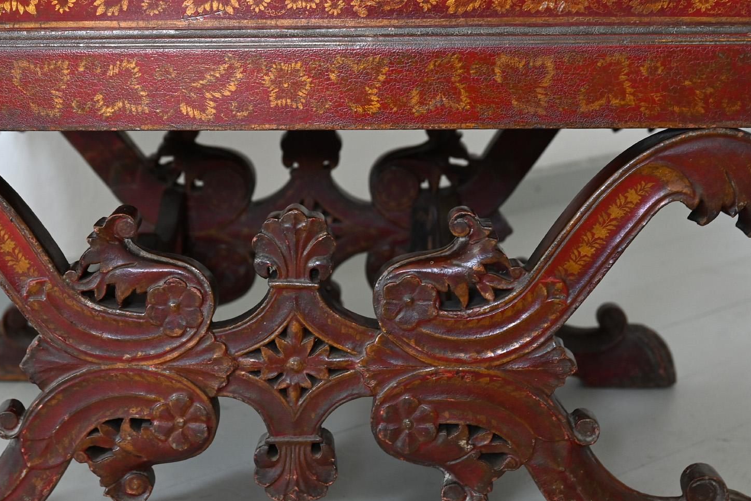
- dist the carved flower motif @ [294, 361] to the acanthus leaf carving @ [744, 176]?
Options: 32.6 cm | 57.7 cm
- 32.6 cm
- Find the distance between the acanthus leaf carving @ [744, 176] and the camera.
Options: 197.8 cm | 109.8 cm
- 109.8 cm
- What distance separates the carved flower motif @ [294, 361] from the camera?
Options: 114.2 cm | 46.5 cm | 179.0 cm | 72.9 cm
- 114.2 cm
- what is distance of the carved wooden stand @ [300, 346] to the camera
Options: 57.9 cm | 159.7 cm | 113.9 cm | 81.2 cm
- 113.9 cm
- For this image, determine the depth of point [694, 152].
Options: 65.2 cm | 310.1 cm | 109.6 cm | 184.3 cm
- 109.6 cm
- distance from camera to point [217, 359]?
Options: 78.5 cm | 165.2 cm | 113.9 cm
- 113.9 cm
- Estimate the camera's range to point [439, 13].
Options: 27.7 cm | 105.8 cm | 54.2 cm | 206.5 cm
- 105.8 cm
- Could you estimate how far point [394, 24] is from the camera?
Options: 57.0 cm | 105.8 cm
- 105.8 cm
